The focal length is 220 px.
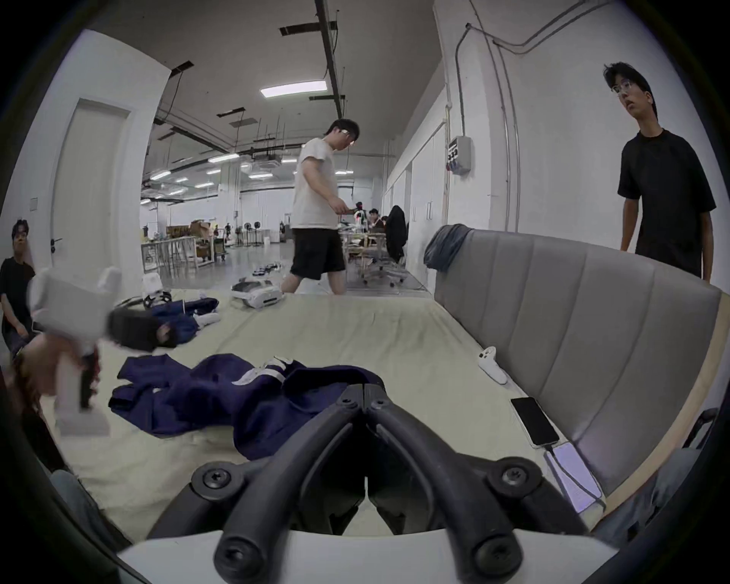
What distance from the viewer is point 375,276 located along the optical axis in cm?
370.3

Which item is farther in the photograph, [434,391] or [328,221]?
[328,221]

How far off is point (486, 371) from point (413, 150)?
15.243 ft

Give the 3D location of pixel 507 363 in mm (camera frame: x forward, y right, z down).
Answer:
(498, 398, 198)

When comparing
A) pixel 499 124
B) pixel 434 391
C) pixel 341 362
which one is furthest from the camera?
pixel 499 124

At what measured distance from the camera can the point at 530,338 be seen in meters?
0.420

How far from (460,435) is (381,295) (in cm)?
247.9

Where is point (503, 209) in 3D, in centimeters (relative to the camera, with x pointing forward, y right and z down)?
(151.2, 118.6, -71.3)

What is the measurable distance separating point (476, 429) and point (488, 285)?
444 mm

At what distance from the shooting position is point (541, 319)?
391 millimetres

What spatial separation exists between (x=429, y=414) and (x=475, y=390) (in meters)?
0.151

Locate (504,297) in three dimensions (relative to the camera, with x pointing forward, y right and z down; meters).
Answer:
(0.534, 0.398, 0.012)

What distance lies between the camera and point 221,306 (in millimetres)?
843

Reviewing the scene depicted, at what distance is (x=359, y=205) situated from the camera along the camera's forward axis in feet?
18.808

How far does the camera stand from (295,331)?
69.7cm

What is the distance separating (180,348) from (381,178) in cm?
667.8

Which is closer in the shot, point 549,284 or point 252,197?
point 549,284

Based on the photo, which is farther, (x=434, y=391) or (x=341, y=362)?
(x=341, y=362)

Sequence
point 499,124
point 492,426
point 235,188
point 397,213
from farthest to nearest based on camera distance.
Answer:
point 235,188, point 397,213, point 499,124, point 492,426

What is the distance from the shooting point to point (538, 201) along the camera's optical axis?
144.8 centimetres

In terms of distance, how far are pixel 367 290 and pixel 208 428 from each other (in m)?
2.706

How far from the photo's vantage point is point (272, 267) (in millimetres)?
4145

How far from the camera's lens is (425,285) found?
316.2cm
